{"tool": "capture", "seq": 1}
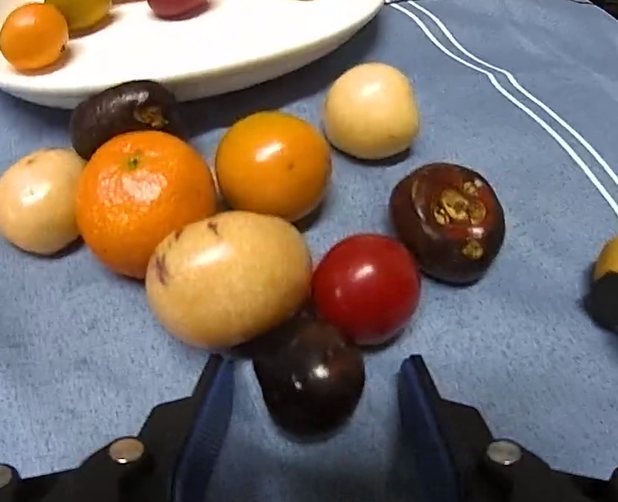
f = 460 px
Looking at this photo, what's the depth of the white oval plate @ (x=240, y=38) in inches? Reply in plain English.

Around 8.9 inches.

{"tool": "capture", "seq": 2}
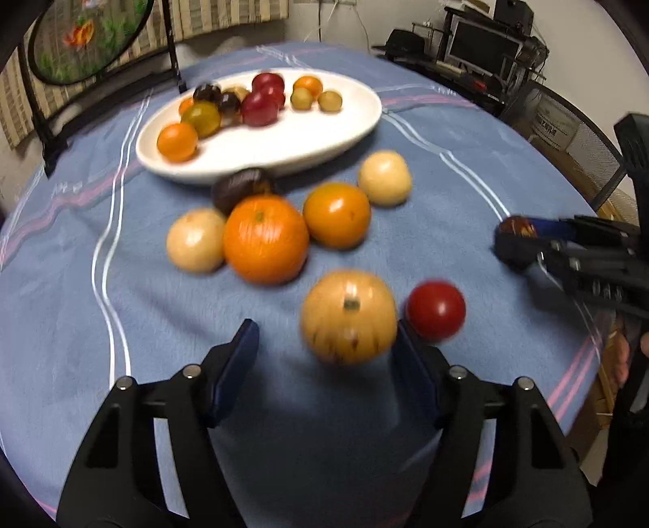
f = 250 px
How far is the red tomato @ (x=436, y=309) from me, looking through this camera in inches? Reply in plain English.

Close to 4.1 inches.

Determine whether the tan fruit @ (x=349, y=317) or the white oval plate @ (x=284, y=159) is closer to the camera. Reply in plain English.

the tan fruit

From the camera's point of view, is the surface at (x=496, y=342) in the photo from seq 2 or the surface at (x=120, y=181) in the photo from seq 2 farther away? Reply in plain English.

The surface at (x=120, y=181) in the photo from seq 2 is the farther one.

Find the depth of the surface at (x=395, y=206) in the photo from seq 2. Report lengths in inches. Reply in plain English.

Roughly 6.7 inches.

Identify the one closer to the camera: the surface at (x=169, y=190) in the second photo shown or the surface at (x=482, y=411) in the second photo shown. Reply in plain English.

The surface at (x=482, y=411) in the second photo shown is nearer.

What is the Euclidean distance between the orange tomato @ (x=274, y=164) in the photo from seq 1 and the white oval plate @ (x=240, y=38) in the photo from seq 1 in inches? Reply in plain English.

I get 5.0 inches.

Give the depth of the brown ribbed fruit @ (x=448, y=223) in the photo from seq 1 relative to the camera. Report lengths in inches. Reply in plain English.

I'd estimate 5.4 inches.

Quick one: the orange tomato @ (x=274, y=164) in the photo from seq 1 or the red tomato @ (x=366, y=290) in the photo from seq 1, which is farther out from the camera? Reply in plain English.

the orange tomato

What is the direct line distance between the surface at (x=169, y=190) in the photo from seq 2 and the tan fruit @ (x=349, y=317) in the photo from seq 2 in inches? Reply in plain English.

Around 7.2 inches.

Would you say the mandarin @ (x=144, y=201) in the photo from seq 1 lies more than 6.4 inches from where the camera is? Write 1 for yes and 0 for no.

0

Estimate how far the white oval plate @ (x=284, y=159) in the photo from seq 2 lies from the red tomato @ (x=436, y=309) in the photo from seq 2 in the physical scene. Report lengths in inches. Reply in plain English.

4.8 inches

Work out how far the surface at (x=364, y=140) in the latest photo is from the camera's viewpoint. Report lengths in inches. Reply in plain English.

Estimated at 8.6 inches.

